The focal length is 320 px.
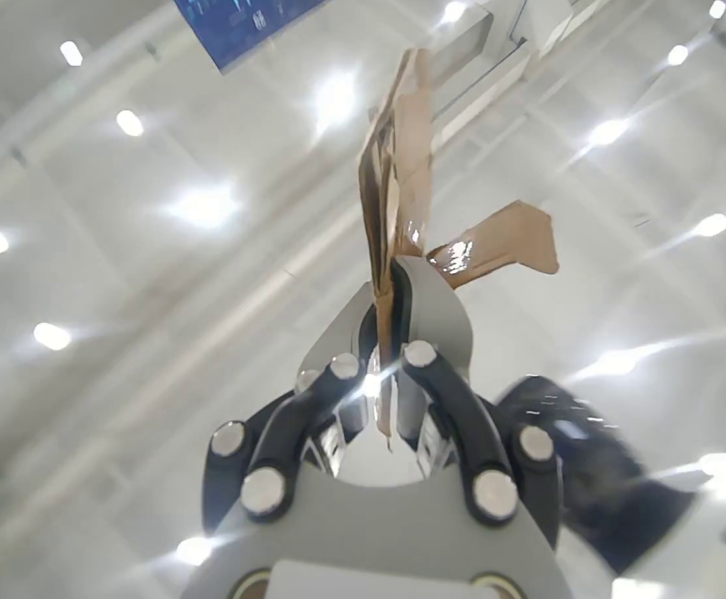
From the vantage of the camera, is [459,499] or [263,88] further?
[263,88]

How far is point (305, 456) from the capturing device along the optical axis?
7.6 centimetres

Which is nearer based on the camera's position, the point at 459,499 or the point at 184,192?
the point at 459,499

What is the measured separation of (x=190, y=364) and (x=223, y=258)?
1.115 m

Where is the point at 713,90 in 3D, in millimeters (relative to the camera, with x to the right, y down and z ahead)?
(4051, -2399, 3022)

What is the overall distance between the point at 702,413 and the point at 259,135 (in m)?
5.368

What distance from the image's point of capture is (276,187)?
3.248m

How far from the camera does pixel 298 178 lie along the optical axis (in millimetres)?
3237

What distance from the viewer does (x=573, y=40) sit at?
321.0 centimetres

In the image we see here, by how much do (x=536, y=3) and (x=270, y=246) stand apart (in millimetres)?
3466

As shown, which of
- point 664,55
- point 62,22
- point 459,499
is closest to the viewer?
point 459,499

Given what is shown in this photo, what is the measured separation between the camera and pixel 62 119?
3.297 metres

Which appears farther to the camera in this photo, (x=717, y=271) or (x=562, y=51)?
(x=562, y=51)

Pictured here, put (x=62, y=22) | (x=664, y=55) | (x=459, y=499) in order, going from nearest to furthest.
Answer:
(x=459, y=499) → (x=62, y=22) → (x=664, y=55)

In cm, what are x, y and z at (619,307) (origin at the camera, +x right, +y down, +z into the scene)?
(262.1, 8.8, 305.3)

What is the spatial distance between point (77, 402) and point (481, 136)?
513.8cm

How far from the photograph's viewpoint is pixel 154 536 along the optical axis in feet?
10.850

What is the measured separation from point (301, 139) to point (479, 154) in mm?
1899

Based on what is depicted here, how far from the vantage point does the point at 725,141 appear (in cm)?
298.2

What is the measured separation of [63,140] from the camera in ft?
10.859

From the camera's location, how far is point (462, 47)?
10.060 ft

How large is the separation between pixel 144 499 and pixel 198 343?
179.9 cm

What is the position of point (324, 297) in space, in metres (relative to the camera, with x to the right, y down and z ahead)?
(-0.339, -0.026, 3.167)
